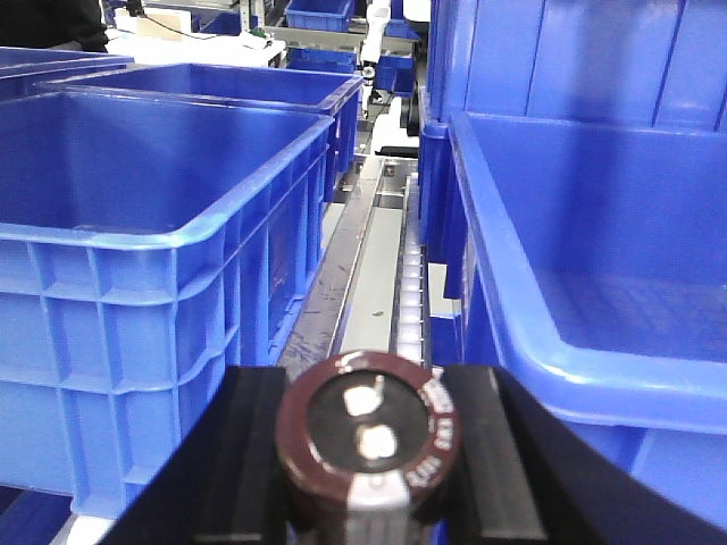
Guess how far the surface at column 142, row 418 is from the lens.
0.274 meters
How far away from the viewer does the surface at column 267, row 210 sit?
0.353 meters
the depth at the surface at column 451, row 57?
0.583 meters
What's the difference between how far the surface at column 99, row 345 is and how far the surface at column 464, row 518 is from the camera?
0.177 meters
